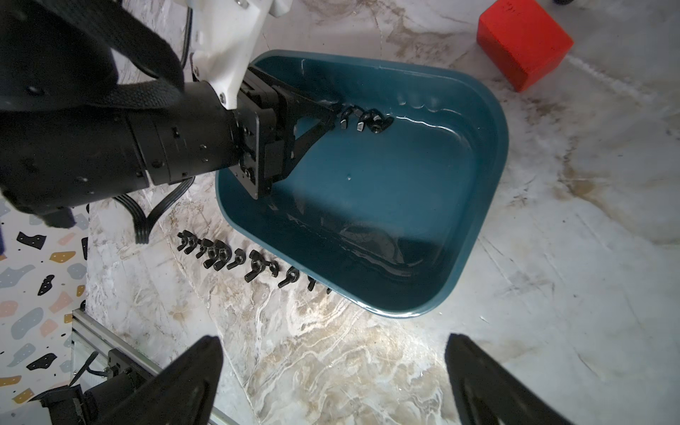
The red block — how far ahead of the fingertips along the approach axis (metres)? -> 0.137 m
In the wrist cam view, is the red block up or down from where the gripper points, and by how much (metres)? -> up 0.114 m
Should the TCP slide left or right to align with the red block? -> right
